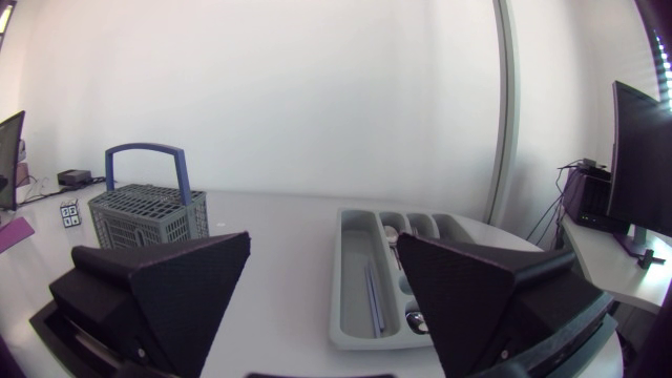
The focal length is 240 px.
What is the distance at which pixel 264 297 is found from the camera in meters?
0.313

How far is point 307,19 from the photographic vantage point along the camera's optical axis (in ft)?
2.249

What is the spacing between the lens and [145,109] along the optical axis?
736mm

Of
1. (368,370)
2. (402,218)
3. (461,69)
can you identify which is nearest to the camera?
(368,370)

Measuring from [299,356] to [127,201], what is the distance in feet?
1.239

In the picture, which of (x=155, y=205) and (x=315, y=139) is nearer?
(x=155, y=205)

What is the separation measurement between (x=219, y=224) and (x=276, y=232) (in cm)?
14.9

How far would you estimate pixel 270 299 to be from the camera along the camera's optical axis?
1.014 ft

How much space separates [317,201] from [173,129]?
606 millimetres

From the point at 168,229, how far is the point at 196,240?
29.9 centimetres

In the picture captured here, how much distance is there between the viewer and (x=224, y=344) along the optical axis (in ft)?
0.698

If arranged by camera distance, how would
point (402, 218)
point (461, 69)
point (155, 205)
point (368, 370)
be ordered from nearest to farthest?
point (368, 370) → point (155, 205) → point (402, 218) → point (461, 69)

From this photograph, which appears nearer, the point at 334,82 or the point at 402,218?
the point at 402,218

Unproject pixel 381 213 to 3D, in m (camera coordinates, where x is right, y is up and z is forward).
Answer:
(0.126, -0.083, 0.530)

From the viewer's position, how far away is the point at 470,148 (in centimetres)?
79.6

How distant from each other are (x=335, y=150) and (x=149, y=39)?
3.015 ft

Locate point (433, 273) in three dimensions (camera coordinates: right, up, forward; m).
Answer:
(0.037, -0.033, 0.071)

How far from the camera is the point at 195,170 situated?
2.608 ft

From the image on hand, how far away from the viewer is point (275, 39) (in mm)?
700

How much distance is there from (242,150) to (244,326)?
0.631 meters

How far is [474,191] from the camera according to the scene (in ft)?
2.741

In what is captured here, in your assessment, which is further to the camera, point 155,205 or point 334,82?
point 334,82

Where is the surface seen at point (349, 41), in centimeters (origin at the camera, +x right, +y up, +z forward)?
(7.7, 45.5, 70.8)
